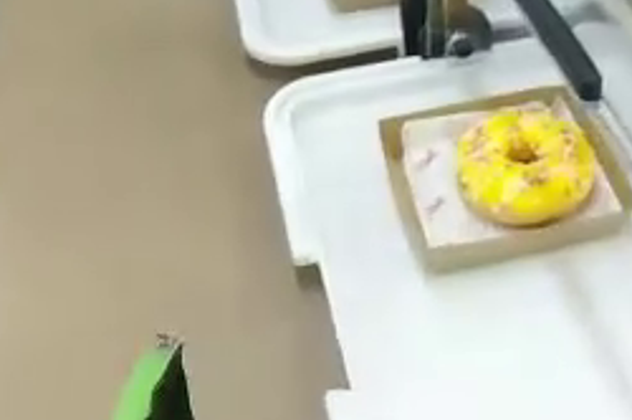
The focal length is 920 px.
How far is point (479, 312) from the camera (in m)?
0.545
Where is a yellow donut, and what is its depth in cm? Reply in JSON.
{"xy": [524, 158], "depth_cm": 62.1}
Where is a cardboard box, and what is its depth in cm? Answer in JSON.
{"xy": [580, 228], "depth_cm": 57.3}
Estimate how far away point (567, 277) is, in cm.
56.1
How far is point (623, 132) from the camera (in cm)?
39.0
